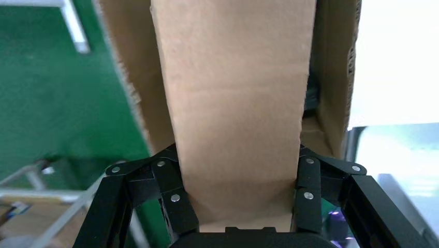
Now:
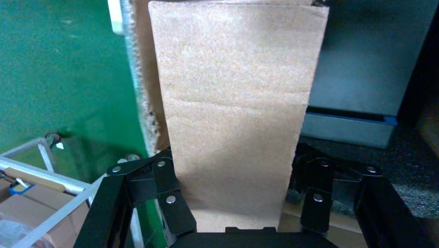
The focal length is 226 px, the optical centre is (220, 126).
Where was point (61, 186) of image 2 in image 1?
[58, 199]
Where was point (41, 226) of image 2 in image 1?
[46, 233]
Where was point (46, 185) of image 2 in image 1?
[43, 201]
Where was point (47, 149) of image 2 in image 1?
[37, 174]
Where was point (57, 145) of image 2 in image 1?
[46, 170]
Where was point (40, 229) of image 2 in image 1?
[46, 236]
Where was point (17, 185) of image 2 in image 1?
[14, 210]
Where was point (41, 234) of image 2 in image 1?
[47, 240]
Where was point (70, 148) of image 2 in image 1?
[59, 171]
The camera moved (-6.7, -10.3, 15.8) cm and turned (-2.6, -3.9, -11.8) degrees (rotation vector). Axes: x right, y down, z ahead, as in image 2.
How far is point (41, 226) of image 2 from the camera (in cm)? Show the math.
Match in image 1: (46, 233)
Lens distortion: small
Without the rotation = (46, 233) rotated by (2.6, 3.9, 11.8) degrees = (56, 182)
Parallax in y = 182 - 226 = -44 px
Pixels from centre = 182 - 126 = 56 px
Depth = (focal length * move down - pixels from centre * move ahead) / parallax = (226 * (-10.3) - 56 * 15.8) / (-44) = (-2327.8 - 884.8) / (-44) = -3212.6 / (-44) = 73.0 cm
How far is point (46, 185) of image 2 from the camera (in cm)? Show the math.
Match in image 1: (43, 201)
Lens distortion: small
Without the rotation = (43, 201) rotated by (2.6, 3.9, 11.8) degrees = (58, 153)
Parallax in y = 153 - 185 = -32 px
Pixels from centre = 153 - 126 = 27 px
Depth = (focal length * move down - pixels from centre * move ahead) / parallax = (226 * (-10.3) - 27 * 15.8) / (-32) = (-2327.8 - 426.6) / (-32) = -2754.4 / (-32) = 86.1 cm
